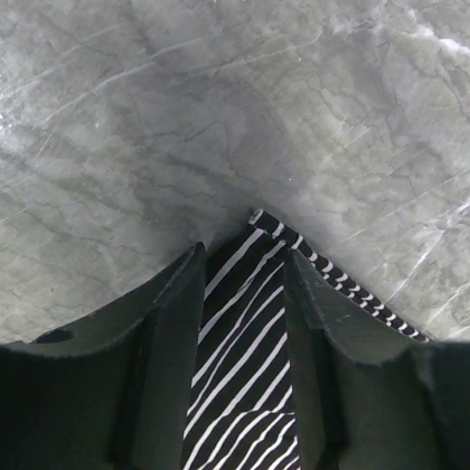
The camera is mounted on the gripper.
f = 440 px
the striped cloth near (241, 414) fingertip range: 4.0 inches
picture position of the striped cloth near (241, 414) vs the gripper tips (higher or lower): lower
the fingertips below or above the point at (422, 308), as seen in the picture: above
